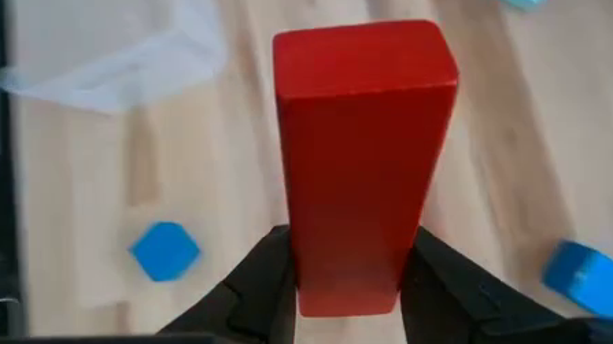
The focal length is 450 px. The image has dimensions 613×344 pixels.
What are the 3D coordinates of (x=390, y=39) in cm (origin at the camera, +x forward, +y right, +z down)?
(6.4, 1.2, -1.9)

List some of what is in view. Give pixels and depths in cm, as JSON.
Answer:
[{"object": "red bar", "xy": [364, 159], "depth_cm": 6.9}]

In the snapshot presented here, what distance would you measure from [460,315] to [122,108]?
0.35 m

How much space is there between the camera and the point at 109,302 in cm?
34.1

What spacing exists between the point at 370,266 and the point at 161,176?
0.28 m

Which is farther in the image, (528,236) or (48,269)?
(48,269)

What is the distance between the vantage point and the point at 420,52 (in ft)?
0.20

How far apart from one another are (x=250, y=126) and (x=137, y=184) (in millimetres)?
103

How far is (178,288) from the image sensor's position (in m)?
0.33

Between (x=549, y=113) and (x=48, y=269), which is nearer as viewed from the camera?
(x=549, y=113)

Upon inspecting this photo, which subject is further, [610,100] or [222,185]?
[222,185]

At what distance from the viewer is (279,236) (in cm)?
9.8

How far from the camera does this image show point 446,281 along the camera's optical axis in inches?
2.95

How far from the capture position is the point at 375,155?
2.67 inches

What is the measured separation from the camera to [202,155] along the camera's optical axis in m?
0.34

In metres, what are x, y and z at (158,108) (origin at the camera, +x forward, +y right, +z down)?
(0.356, -0.119, -0.051)

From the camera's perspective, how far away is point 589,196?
0.27 meters

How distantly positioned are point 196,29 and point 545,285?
10.78 inches
